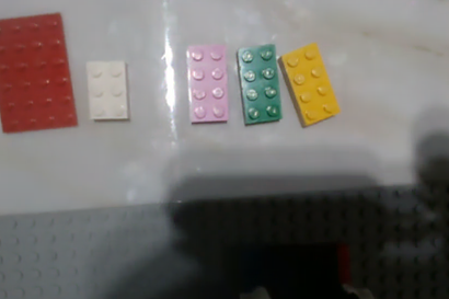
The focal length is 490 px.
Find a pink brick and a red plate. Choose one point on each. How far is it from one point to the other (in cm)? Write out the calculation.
Pink brick: at (208, 84), depth ≈ 21.4 cm
Red plate: at (26, 72), depth ≈ 21.6 cm
Difference across the image ≈ 7.9 cm
Depth difference = 21.6 - 21.4 = 0.2 cm
Distance = sqrt(difference across the image^2 + depth difference^2) = sqrt(7.9^2 + 0.2^2) = 7.9 cm
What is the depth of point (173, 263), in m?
0.227
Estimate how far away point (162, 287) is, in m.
0.228
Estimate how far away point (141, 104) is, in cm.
22.0
